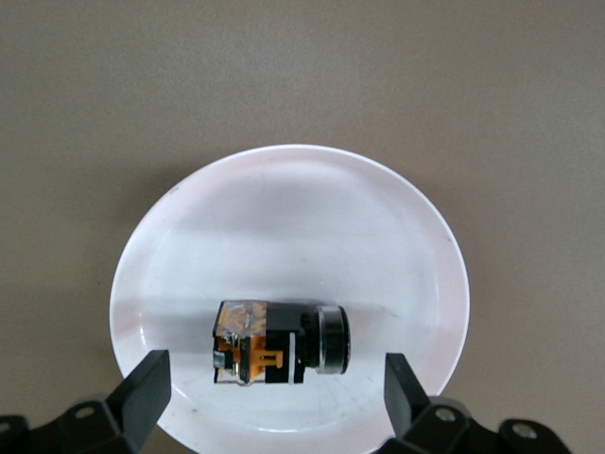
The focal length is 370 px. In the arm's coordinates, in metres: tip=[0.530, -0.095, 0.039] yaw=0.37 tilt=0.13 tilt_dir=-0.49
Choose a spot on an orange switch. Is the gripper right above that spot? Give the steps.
Orange switch: at (280, 342)
Spot straight below the gripper: (280, 349)
Error right in the picture ~ 0.000 m
Error up in the picture ~ 0.003 m
Picture right, in the arm's axes = (cos(yaw), sin(yaw)) = (cos(0.37), sin(0.37)) = (0.932, 0.362)
Picture up, in the arm's axes = (-sin(yaw), cos(yaw)) = (-0.362, 0.932)
Move = error right * picture right + error up * picture up = 0.000 * (0.932, 0.362) + 0.003 * (-0.362, 0.932) = (-0.001, 0.003) m
Target = tip + move = (0.530, -0.095) + (-0.001, 0.003) = (0.529, -0.092) m
Distance to move = sqrt((-0.001)**2 + 0.003**2) = 0.003 m
Lined up (within 0.02 m)? 0.003 < 0.02, so yes
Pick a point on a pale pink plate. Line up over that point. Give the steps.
Pale pink plate: at (284, 209)
Spot straight below the gripper: (280, 349)
Error right in the picture ~ 0.005 m
Error up in the picture ~ 0.062 m
Picture right, in the arm's axes = (cos(yaw), sin(yaw)) = (cos(0.37), sin(0.37)) = (0.932, 0.362)
Picture up, in the arm's axes = (-sin(yaw), cos(yaw)) = (-0.362, 0.932)
Move = error right * picture right + error up * picture up = 0.005 * (0.932, 0.362) + 0.062 * (-0.362, 0.932) = (-0.018, 0.060) m
Target = tip + move = (0.530, -0.095) + (-0.018, 0.060) = (0.512, -0.035) m
Distance to move = sqrt((-0.018)**2 + 0.060**2) = 0.063 m
Lined up before moving (within 0.02 m)? 0.063 >= 0.02, so no
